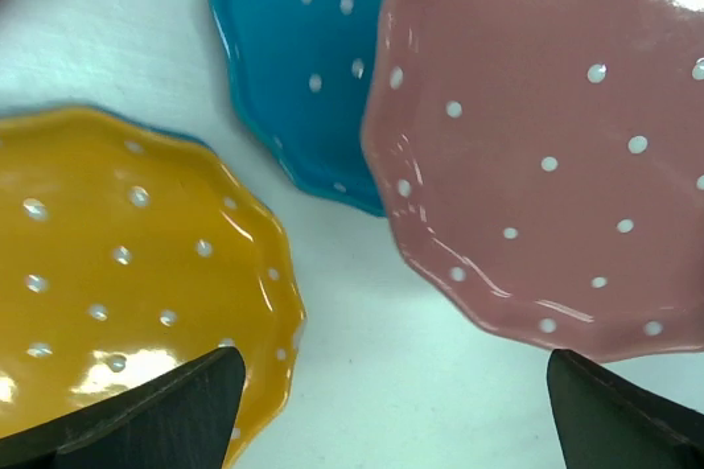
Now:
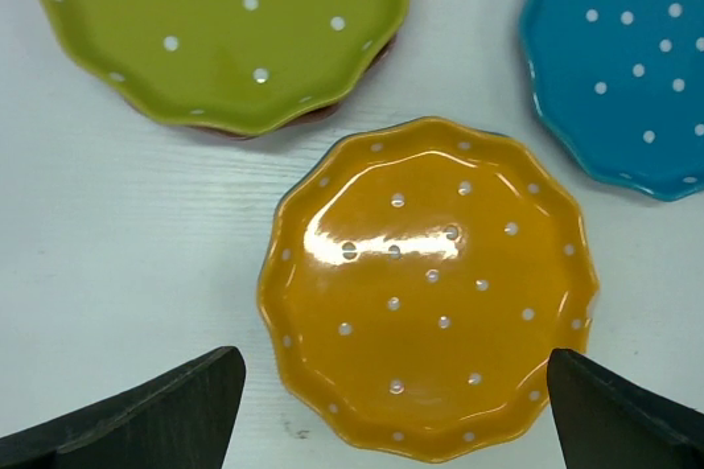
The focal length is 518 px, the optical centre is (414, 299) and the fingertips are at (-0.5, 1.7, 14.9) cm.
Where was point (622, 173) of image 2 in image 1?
[335, 184]
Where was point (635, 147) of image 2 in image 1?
[353, 158]
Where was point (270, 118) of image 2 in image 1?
out of view
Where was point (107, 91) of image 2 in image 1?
out of view
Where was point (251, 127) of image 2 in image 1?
out of view
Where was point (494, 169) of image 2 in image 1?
[179, 177]
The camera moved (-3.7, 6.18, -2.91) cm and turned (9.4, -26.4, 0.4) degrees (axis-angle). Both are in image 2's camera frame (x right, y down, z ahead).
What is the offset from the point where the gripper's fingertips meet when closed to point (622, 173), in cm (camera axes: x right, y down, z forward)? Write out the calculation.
Match in image 1: (335, 184)
Lens distortion: small
Without the rotation = (335, 184) rotated by (-9.4, 26.4, -0.4) degrees = (579, 269)
Shift in y = 269 - 173 = 96 px
Pixels from centre = 269 - 299 = -30 px
Depth = (focal length * move down - pixels from centre * move ahead) / shift = (518 * 6.18 - (-30) * (-2.91)) / 96 = (3201.24 - 87.3) / 96 = 3113.94 / 96 = 32.4 cm
Right of the camera = (x - centre x) * depth / focal length = (622 - 414) * 32.4 / 518 = 13.0 cm
Down from the camera = (y - centre y) * depth / focal length = (173 - 299) * 32.4 / 518 = -7.9 cm
From the fingertips = (right, down, depth) - fingertips = (13.0, -7.9, 32.4) - (-0.5, 1.7, 14.9) = (13.5, -9.6, 17.5) cm
Would the fingertips close on that exact spot? no
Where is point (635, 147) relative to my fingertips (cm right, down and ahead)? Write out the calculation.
Match in image 1: (353, 158)
Lens distortion: small
Without the rotation = (353, 158) rotated by (-9.4, 26.4, -0.4) degrees = (597, 242)
Shift in y = 242 - 147 = 95 px
Pixels from centre = 242 - 299 = -57 px
Depth = (focal length * move down - pixels from centre * move ahead) / shift = (518 * 6.18 - (-57) * (-2.91)) / 95 = (3201.24 - 165.87) / 95 = 3035.37 / 95 = 32.0 cm
Right of the camera ≈ 13.8 cm
Down from the camera ≈ -9.4 cm
From the fingertips = (right, down, depth) - fingertips = (13.8, -9.4, 32.0) - (-0.5, 1.7, 14.9) = (14.3, -11.1, 17.1) cm
Would the fingertips close on that exact spot? no
